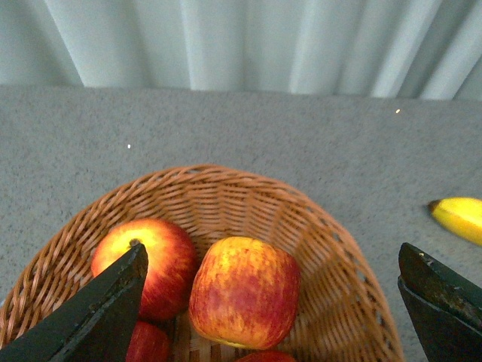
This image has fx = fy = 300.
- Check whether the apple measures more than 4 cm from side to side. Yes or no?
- Yes
